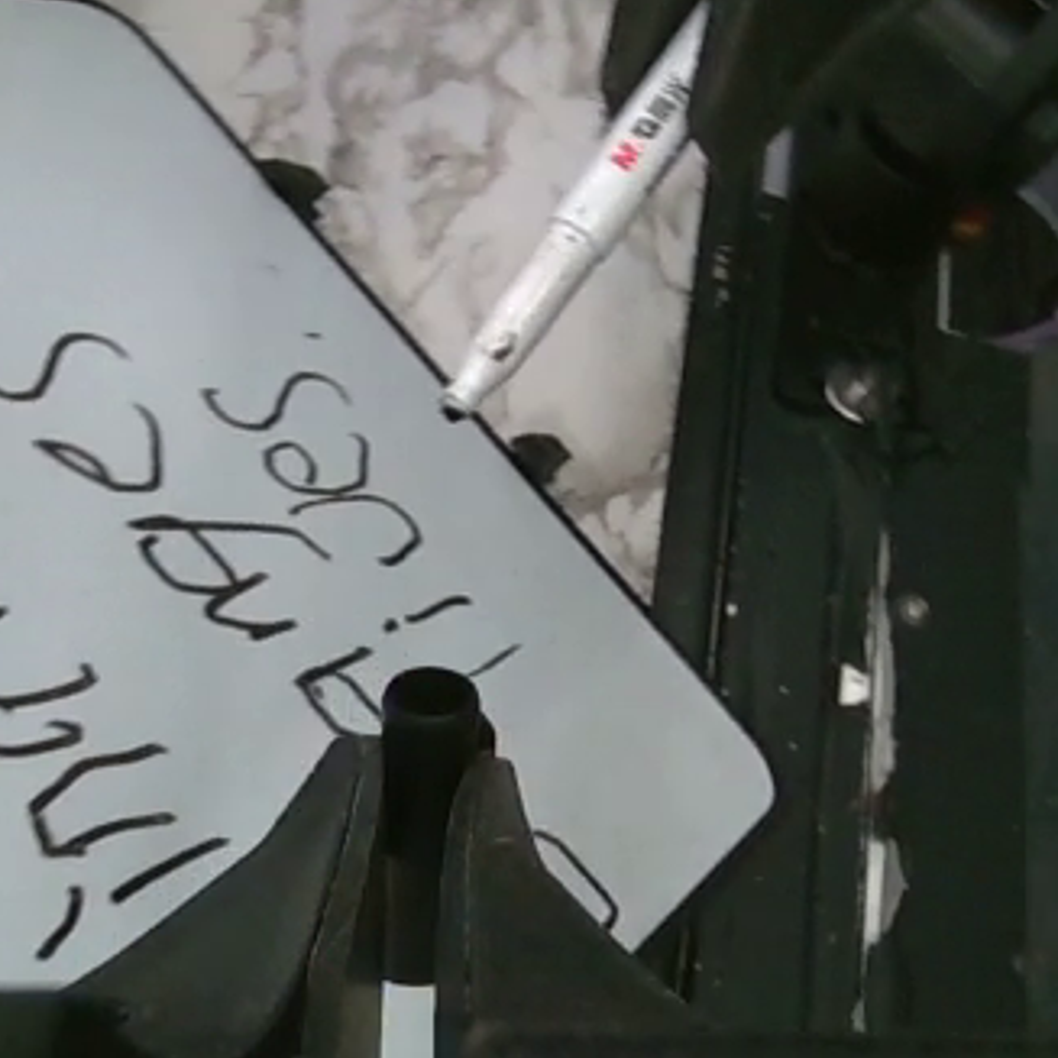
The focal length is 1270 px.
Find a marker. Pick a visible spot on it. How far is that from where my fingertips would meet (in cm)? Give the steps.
Where the fingertips would meet: at (410, 793), depth ≈ 14.9 cm
Marker: at (645, 134), depth ≈ 16.9 cm
Ahead = object depth − fingertip depth = 16.9 − 14.9 = 2.0 cm
Right of the fingertips ≈ 3.0 cm
Down from the fingertips ≈ -8.5 cm
Total distance = √(ahead² + right² + down²) = √(2.0² + 3.0² + (-8.5)²) = 9.2 cm
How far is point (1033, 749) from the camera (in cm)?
49.0
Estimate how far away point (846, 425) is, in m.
0.529
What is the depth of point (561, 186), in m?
0.555
